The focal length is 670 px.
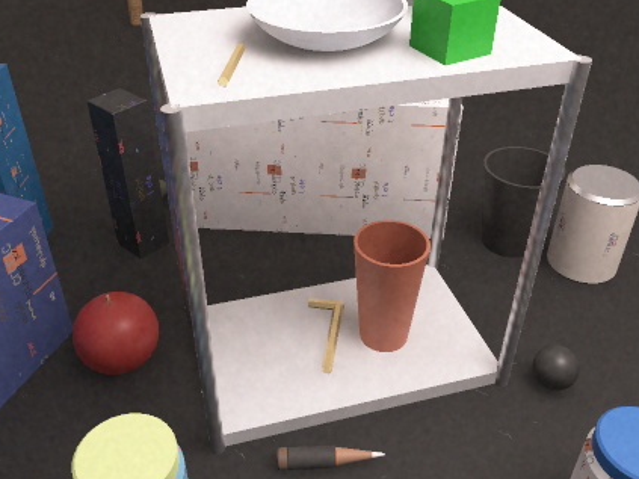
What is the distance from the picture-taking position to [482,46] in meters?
0.43

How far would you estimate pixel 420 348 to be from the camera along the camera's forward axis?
62.8 cm

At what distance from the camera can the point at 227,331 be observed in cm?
64.3

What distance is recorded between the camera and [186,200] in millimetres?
401

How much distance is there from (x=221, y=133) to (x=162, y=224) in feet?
0.41

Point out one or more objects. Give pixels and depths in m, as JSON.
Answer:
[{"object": "bowl", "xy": [327, 12], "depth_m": 0.479}, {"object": "marker", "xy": [321, 457], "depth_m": 0.535}, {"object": "cup", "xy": [511, 200], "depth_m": 0.706}]

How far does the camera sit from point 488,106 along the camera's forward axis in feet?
3.49

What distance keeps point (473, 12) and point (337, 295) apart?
0.35 meters

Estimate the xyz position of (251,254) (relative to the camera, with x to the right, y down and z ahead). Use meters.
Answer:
(-0.077, 0.017, 0.762)

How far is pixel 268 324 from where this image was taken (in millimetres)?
652

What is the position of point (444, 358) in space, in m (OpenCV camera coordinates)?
(0.115, 0.109, 0.618)

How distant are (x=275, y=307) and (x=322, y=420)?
0.14 m

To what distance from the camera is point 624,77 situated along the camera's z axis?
1.15m

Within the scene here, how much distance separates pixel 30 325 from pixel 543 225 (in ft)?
1.46

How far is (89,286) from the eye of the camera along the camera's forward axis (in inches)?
28.22
